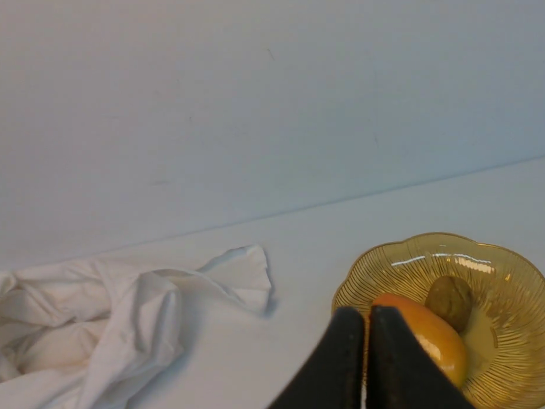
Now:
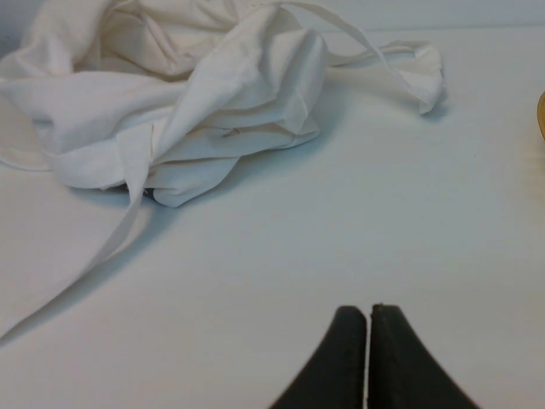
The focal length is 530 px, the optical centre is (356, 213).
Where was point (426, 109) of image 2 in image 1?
[260, 313]
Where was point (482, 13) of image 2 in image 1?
[292, 202]
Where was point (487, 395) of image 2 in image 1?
out of view
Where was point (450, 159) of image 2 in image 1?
[282, 351]
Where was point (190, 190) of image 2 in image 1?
out of view
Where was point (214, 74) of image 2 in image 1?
[104, 363]
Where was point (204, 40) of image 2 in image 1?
[77, 291]
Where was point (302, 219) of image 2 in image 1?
out of view
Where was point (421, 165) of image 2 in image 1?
[263, 361]
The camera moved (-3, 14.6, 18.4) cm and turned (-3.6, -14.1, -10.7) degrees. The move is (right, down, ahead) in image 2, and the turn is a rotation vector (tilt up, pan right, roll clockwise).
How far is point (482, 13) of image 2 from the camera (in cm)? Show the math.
In image 1: (292, 202)
Lens distortion: small
Corrected for the turn = (292, 202) rotated by (3.6, 14.1, 10.7) degrees = (429, 169)
Shift in y = 169 − 13 = 156 px
Pixels from centre = 169 − 213 = -44 px
Depth = (focal length × move down − pixels from centre × move ahead) ÷ shift = (530 × 14.6 − (-44) × 18.4) ÷ 156 = (7738 − (-809.6)) ÷ 156 = 8547.6 ÷ 156 = 54.8 cm
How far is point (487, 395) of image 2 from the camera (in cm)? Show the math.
In image 1: out of view, so can't triangulate
Depth by eye ≈ 25.0 cm
